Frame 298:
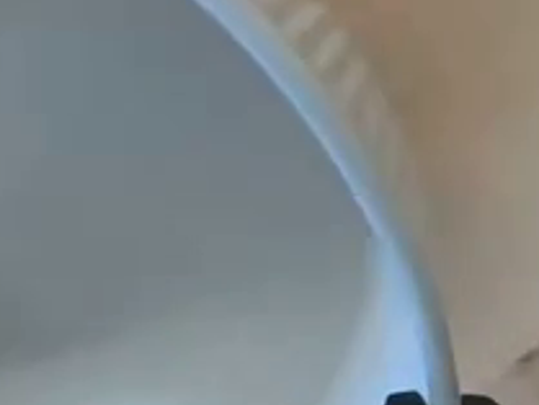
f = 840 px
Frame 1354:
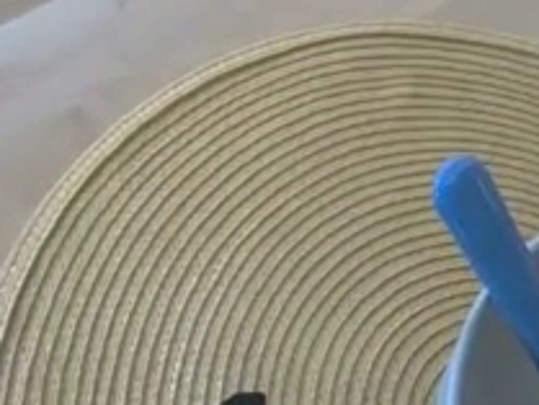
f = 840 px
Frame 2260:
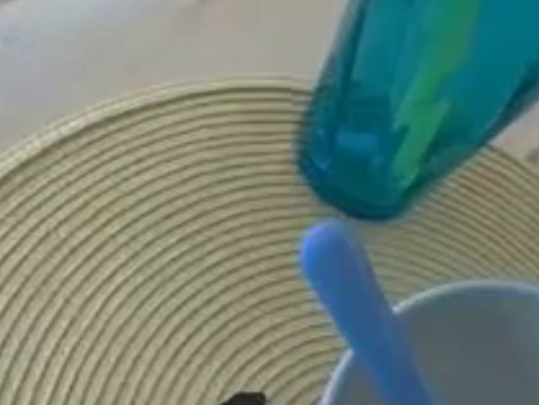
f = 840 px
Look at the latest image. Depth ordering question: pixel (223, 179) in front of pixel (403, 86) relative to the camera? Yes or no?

no

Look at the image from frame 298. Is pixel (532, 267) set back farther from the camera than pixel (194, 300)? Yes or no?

yes

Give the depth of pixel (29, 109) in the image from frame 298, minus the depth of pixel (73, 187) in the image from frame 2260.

-19.9 cm

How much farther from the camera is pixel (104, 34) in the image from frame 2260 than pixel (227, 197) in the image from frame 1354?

5.7 cm

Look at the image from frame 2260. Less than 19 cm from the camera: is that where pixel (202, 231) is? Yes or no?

no

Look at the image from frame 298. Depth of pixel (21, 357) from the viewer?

17.5 cm

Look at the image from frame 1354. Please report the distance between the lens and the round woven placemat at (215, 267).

33.5 cm

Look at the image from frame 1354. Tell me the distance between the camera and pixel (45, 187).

34.0 cm

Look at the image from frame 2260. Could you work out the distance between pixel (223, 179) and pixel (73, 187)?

6.5 cm

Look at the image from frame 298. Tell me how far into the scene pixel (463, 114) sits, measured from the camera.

19.9 cm

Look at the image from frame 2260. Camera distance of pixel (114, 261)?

34.8 cm

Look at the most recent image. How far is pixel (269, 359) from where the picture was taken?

34.6 cm

